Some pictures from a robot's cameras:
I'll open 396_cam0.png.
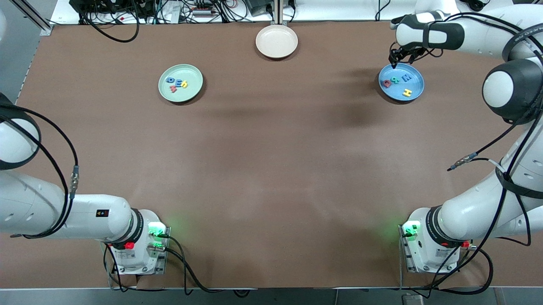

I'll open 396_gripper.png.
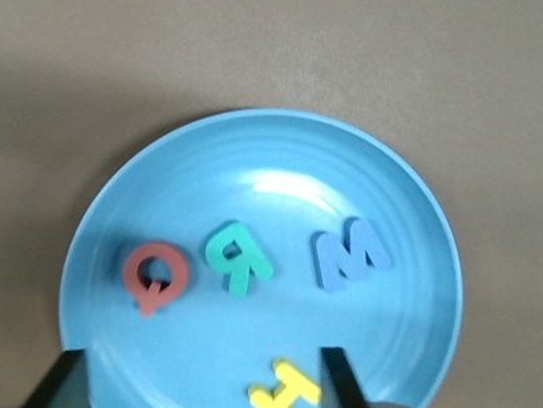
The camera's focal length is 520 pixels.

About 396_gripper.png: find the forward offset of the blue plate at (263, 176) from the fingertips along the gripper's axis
10.0 cm

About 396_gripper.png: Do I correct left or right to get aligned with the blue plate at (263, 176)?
Right

